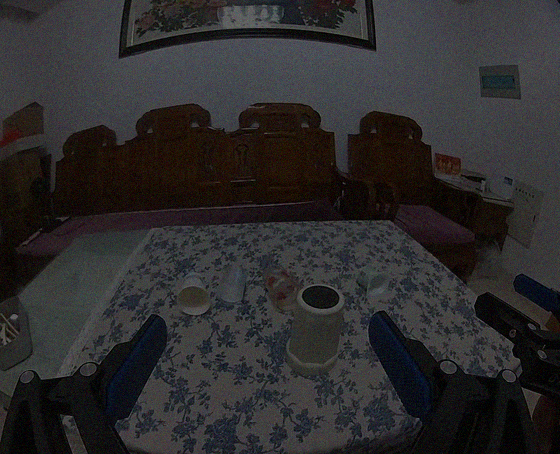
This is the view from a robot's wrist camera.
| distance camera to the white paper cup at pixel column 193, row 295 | 47 cm |
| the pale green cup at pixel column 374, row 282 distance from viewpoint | 54 cm |
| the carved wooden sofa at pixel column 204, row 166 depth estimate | 152 cm |
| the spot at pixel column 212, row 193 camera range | 155 cm |
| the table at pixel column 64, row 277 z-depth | 57 cm |
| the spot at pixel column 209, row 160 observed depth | 152 cm |
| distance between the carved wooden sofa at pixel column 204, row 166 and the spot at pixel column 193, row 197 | 21 cm |
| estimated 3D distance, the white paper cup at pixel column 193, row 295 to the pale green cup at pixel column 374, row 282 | 40 cm |
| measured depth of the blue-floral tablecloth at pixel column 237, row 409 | 29 cm |
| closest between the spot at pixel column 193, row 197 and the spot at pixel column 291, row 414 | the spot at pixel column 291, row 414 |
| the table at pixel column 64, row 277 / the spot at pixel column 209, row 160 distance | 114 cm |
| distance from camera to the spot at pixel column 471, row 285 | 133 cm |
